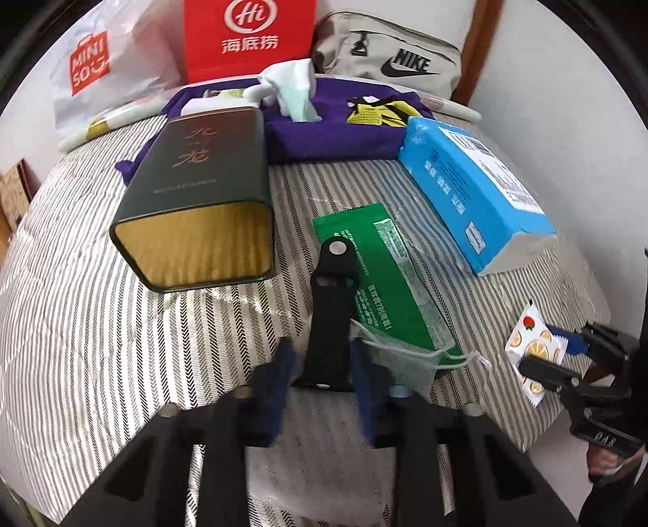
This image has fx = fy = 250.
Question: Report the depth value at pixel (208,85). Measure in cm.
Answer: ~24.9 centimetres

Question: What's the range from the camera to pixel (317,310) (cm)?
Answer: ~13.1 centimetres

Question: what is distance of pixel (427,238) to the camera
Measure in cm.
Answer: ~18.2 centimetres

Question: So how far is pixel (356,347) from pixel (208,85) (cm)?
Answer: ~38.8 centimetres

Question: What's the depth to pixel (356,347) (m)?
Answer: ~0.111 metres

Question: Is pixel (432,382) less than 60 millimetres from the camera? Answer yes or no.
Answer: no

